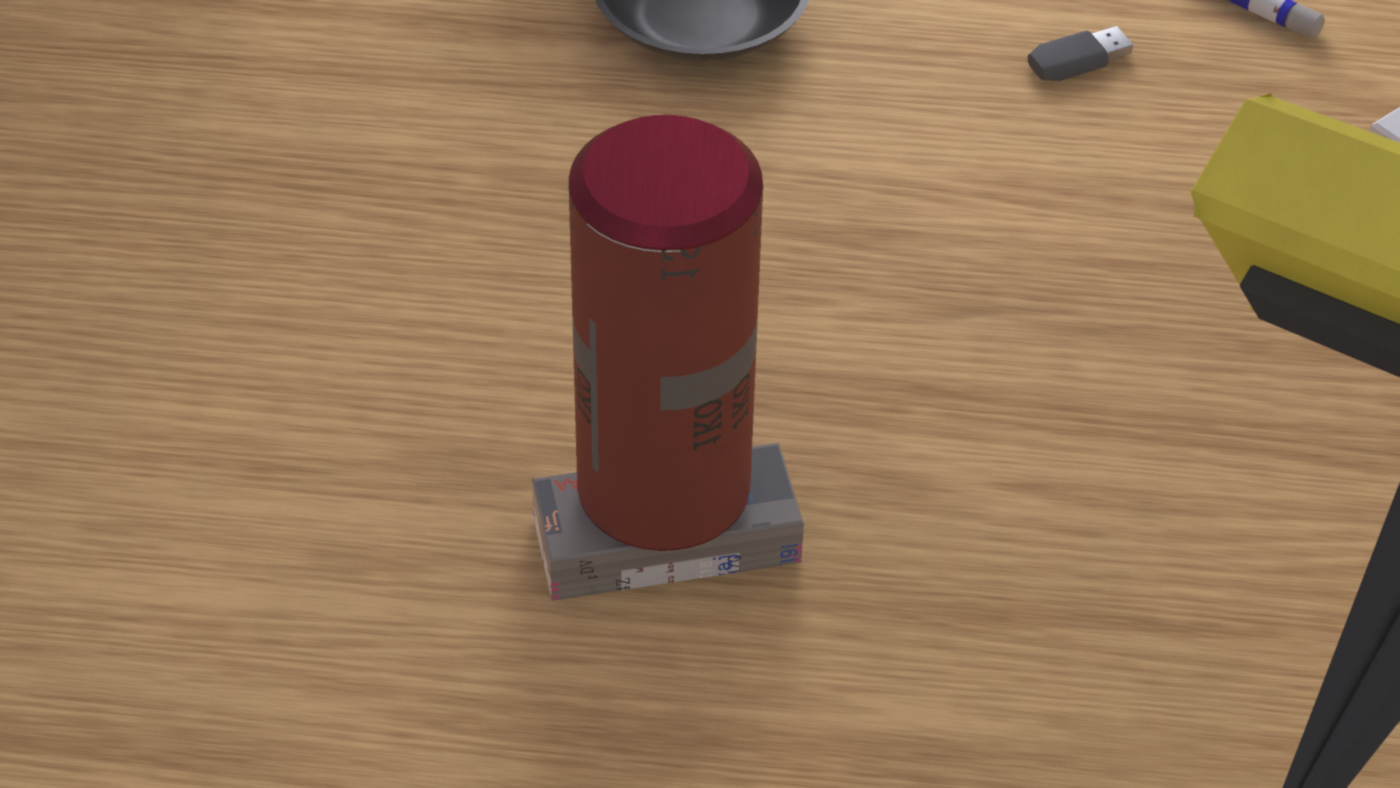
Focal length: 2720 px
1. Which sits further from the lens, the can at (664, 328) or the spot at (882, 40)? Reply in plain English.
The more distant is the spot at (882, 40).
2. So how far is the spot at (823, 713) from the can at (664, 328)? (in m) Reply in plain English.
0.136 m or so.
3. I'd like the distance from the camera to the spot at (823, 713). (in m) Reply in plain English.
Roughly 0.804 m from the viewpoint.
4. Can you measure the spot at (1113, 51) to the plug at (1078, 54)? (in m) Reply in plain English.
About 0.014 m, straight-line.
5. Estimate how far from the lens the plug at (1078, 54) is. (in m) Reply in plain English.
Estimated at 0.999 m.
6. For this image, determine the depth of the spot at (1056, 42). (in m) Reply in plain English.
Roughly 1.004 m.
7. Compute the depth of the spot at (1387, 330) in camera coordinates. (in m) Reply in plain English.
Approximately 0.560 m.
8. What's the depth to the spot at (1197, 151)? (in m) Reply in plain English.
I'd estimate 0.975 m.
